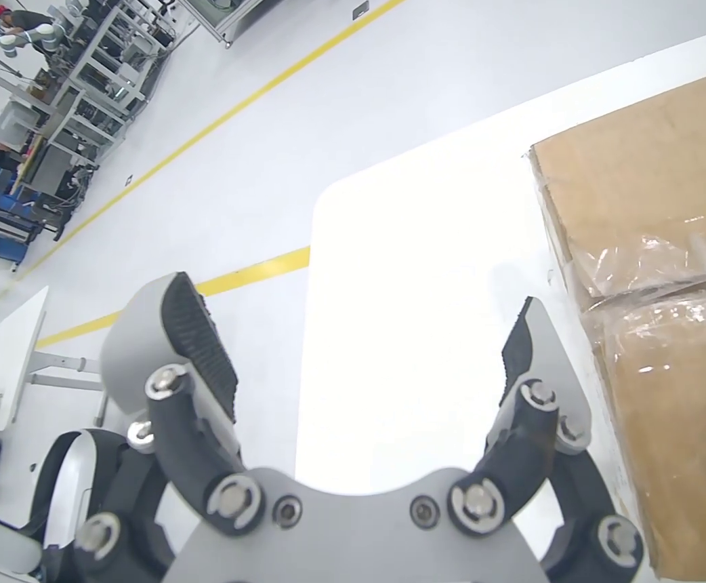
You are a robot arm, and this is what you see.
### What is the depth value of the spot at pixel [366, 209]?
49.5 centimetres

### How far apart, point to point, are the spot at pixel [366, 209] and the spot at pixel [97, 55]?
510.0 centimetres

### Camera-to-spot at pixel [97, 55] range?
359.2 centimetres

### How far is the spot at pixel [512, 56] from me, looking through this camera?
117.9 centimetres

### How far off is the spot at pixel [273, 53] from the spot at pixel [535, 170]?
281.6 centimetres

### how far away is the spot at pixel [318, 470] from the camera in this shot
40.4 centimetres

